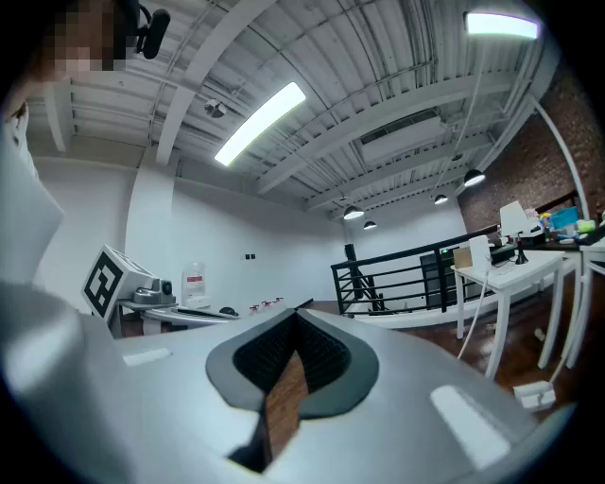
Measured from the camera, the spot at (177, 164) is 158.3cm away.
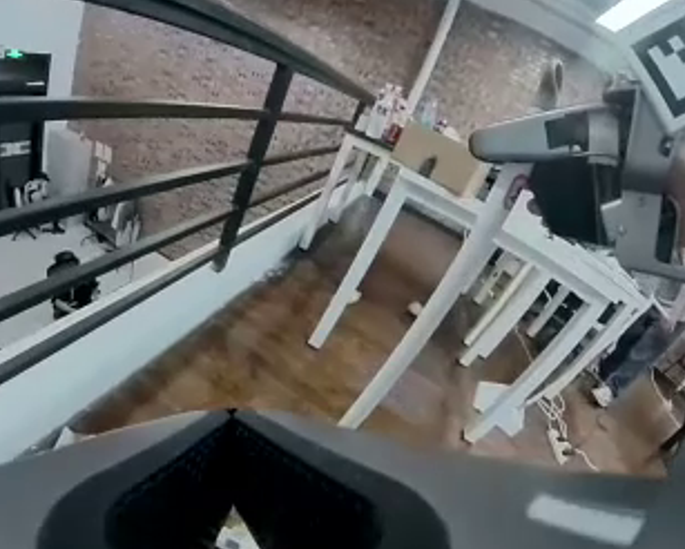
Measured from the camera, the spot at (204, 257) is 111.5cm away.
